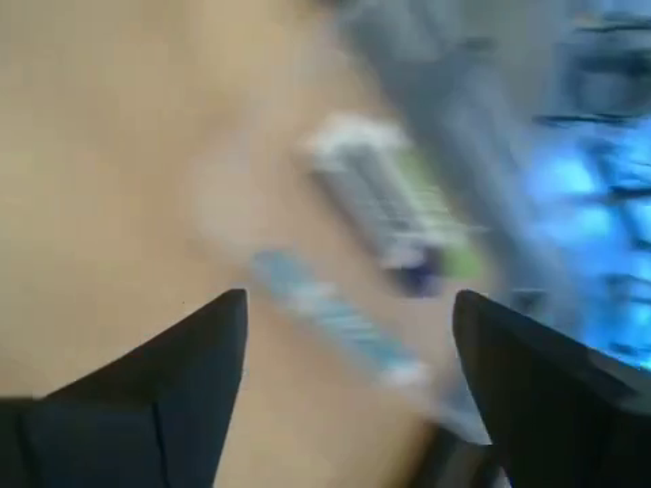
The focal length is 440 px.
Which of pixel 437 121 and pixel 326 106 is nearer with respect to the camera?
pixel 326 106

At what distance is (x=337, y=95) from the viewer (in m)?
0.260

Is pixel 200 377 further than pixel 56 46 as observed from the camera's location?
No

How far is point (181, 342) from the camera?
0.077 metres

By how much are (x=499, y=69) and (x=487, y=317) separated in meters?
0.317

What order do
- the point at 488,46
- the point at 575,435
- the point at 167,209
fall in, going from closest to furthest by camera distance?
the point at 575,435 < the point at 167,209 < the point at 488,46

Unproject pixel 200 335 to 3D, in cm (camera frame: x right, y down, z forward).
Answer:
(-2.3, 1.7, 8.0)

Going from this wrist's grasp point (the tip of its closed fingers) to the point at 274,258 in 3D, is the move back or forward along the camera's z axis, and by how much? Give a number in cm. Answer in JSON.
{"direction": "forward", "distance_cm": 12.1}

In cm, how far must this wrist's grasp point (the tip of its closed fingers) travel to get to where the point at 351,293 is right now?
14.9

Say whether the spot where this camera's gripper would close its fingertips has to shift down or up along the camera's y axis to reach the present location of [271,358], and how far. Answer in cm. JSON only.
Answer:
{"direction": "down", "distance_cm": 4.0}

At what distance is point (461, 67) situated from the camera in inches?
12.66

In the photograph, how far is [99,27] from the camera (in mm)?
187

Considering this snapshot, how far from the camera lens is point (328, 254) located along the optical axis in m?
0.250

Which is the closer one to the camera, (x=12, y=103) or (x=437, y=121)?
(x=12, y=103)

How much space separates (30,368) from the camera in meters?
0.166

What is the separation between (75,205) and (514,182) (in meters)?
0.310

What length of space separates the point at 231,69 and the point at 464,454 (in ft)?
0.888

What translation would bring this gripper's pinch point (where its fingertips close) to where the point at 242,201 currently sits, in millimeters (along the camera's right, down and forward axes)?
(-49, -40, 112)

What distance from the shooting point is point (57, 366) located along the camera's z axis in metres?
0.171

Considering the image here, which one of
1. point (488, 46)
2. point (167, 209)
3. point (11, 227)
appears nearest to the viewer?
point (11, 227)

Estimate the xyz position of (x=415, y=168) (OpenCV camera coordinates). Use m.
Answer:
(0.059, -0.049, 0.293)

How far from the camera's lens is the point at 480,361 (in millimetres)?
95

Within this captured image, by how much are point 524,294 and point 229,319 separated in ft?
1.051

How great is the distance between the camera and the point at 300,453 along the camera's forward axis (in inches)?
9.14

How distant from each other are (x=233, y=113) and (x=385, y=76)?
11.1 centimetres

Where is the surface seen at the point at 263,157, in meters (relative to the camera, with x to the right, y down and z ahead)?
(-0.032, -0.045, 0.230)
